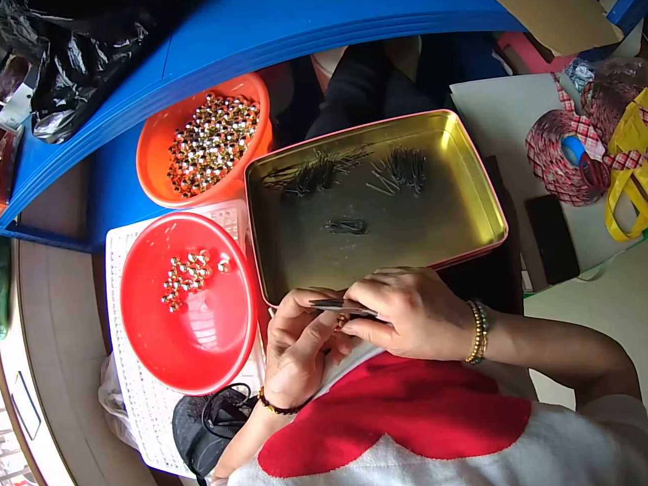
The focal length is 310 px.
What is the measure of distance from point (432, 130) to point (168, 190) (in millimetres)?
588

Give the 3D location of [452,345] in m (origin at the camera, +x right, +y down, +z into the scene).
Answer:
(0.100, 0.082, 0.219)

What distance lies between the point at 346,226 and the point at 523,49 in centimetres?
119.6

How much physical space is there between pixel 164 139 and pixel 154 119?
0.063m

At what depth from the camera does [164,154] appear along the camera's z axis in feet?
2.293

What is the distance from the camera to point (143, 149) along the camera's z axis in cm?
63.3

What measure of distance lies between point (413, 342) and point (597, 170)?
0.531 m

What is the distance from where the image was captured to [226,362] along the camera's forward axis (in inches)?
21.41

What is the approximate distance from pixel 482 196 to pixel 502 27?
1.092 ft

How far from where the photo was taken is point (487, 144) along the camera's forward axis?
1.693 feet

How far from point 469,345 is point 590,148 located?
1.687 ft

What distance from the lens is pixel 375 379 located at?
0.811 feet

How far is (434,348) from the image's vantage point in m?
0.222

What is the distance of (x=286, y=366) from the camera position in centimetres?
25.1

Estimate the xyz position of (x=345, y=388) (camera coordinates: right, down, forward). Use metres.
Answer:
(0.016, 0.131, 0.255)

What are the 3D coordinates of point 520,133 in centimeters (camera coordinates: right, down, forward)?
(39.2, -22.7, 50.3)

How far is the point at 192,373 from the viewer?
496 millimetres

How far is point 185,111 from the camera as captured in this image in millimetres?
736
